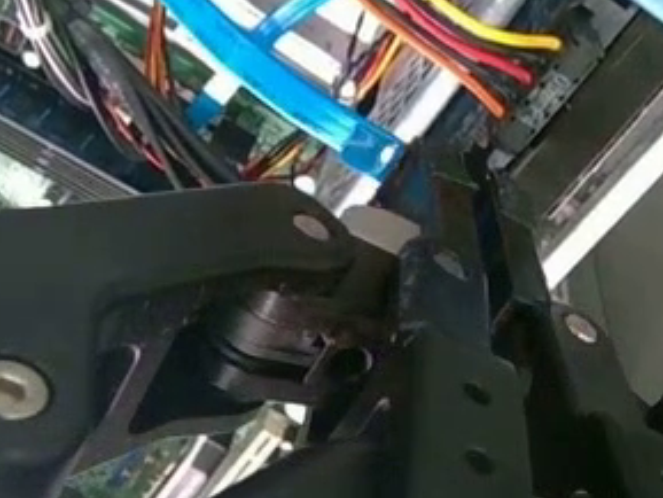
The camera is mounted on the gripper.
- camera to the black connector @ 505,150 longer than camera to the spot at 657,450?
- Yep.
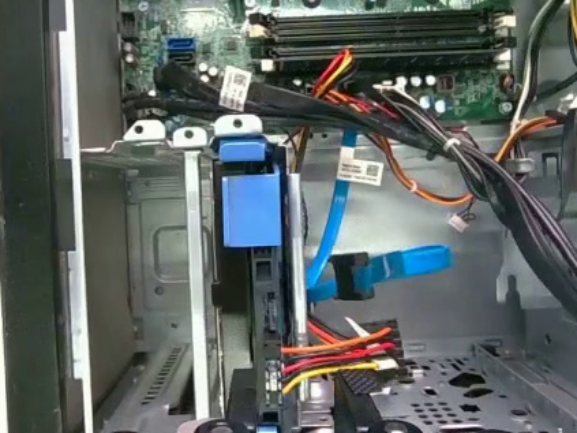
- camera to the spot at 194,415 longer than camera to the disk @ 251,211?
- Yep.
